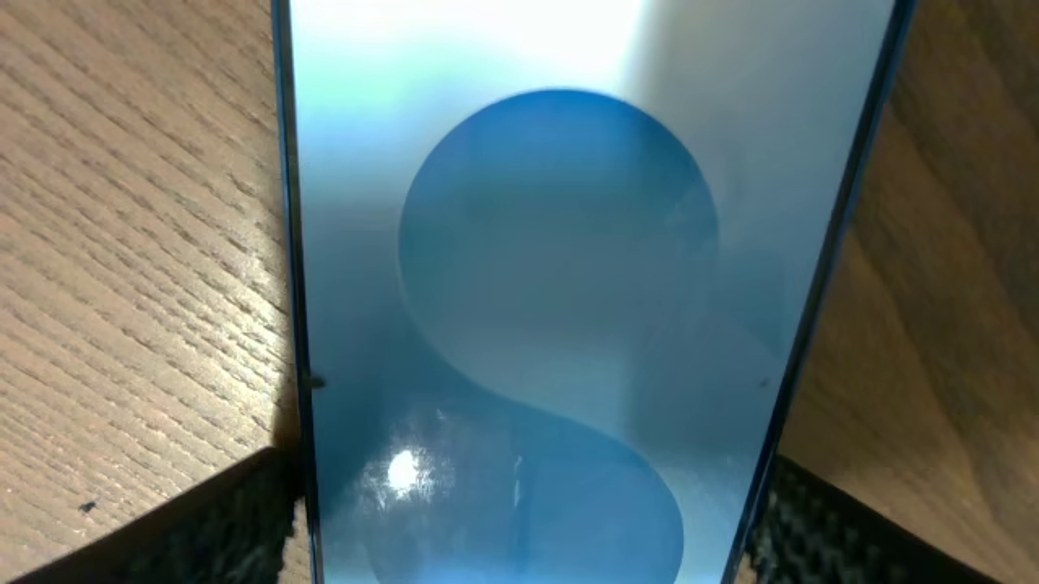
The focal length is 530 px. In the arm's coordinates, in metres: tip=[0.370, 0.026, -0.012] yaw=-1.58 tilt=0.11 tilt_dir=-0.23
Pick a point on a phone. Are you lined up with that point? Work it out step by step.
Phone: at (572, 161)
Going straight down, the gripper lands at: (518, 478)
Offset right in the picture ≈ 0.007 m
Offset up in the picture ≈ 0.056 m
Picture right, in the arm's axes = (cos(yaw), sin(yaw)) = (cos(-1.58), sin(-1.58)) = (-0.009, -1.000)
Picture up, in the arm's axes = (-sin(yaw), cos(yaw)) = (1.000, -0.009)
Move = offset right × picture right + offset up × picture up = 0.007 × (-0.009, -1.000) + 0.056 × (1.000, -0.009) = (0.056, -0.008) m
Target = tip + move = (0.370, 0.026) + (0.056, -0.008) = (0.426, 0.018) m
Distance to move = √(0.056² + (-0.008)²) = 0.057 m
Lined up (within 0.02 m)? 0.057 ≥ 0.02, so no
